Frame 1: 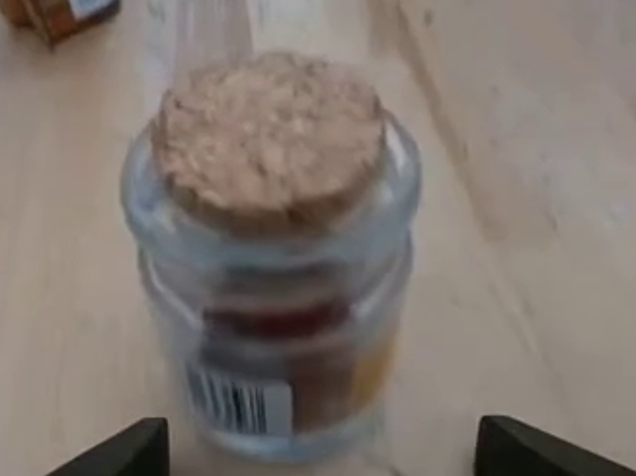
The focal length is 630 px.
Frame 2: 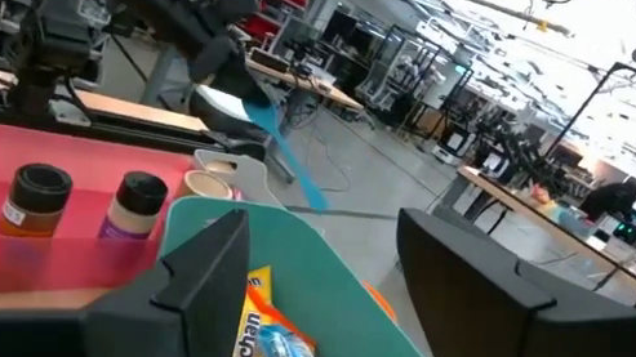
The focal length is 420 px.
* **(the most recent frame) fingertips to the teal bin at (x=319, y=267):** 361 mm
